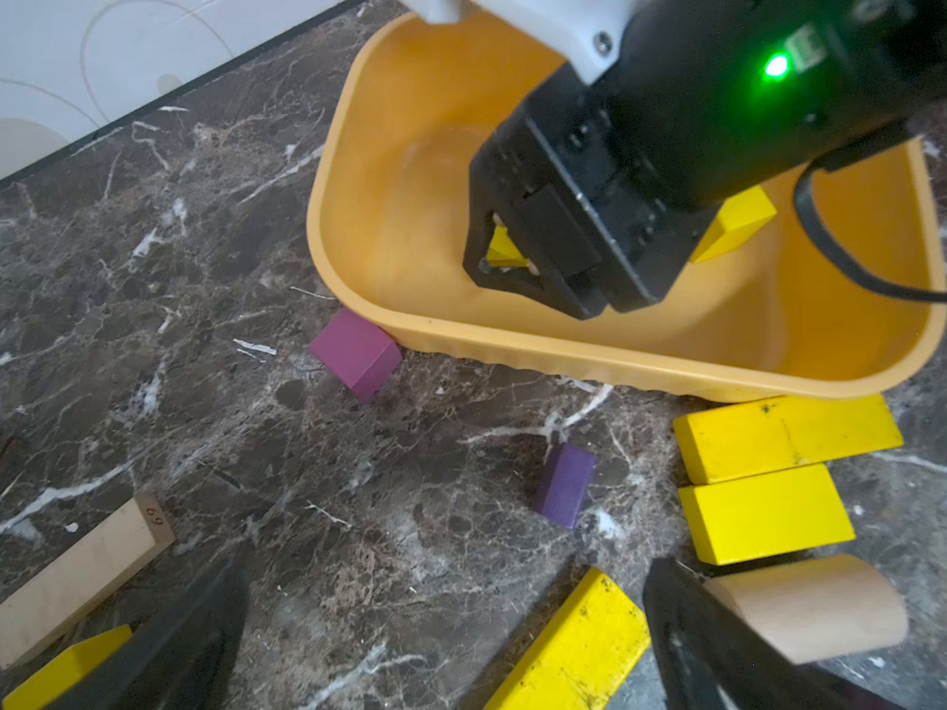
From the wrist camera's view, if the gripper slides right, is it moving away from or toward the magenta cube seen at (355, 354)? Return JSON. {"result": "away from"}
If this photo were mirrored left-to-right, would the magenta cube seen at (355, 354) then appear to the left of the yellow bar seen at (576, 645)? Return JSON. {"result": "no"}
